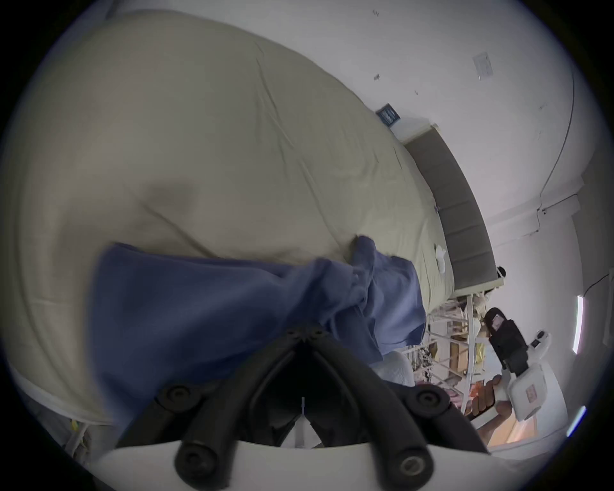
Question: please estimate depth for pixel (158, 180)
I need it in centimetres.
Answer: 11.4 cm

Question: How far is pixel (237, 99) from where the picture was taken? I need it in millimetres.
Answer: 194 mm

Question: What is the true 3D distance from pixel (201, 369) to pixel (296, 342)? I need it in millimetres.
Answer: 77 mm

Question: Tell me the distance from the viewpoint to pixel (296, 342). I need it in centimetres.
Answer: 8.2 cm

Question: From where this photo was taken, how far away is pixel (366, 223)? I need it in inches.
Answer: 12.2 in

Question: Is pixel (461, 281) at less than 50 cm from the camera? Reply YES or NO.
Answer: NO

